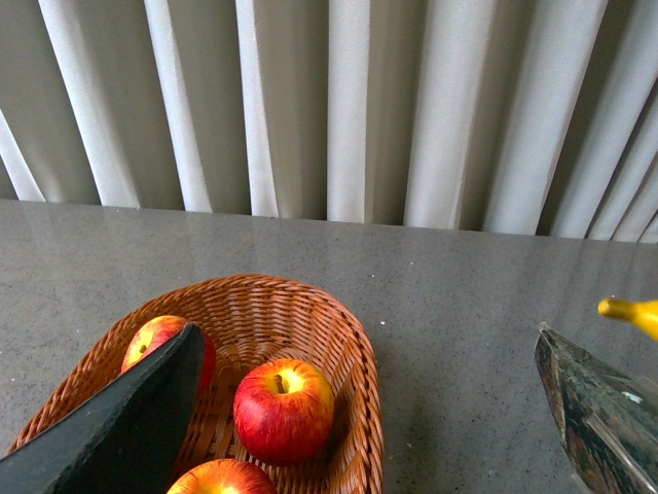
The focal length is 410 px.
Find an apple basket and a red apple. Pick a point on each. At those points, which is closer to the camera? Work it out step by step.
Apple basket: pixel (259, 318), depth: about 43.1 cm
Red apple: pixel (284, 398), depth: about 27.9 cm
Compare the depths: 27.9 < 43.1
Closer to the camera: red apple
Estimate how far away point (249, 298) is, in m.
0.427
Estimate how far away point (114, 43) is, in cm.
59.4
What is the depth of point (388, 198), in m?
0.690
